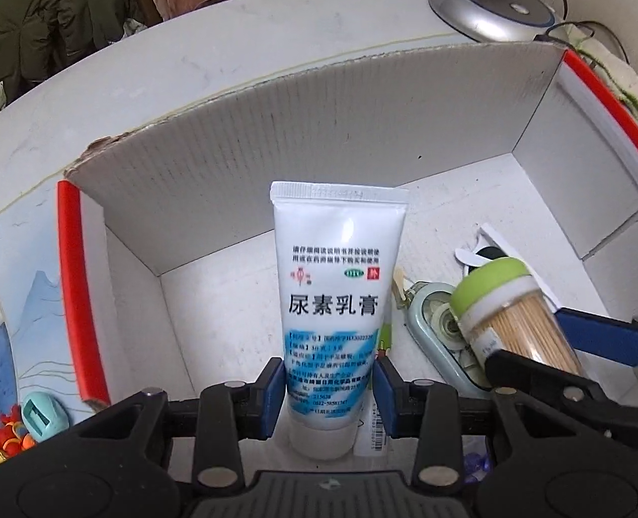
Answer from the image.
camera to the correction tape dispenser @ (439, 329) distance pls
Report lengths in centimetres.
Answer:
19.8 centimetres.
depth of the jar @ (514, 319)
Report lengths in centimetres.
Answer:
15.1 centimetres.
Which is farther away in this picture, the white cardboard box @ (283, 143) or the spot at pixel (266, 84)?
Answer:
The white cardboard box @ (283, 143).
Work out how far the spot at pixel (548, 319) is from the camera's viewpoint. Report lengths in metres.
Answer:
0.150 metres.
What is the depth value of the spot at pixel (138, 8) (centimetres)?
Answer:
75.1 centimetres.
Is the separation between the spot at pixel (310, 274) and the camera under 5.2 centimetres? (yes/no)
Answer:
No.
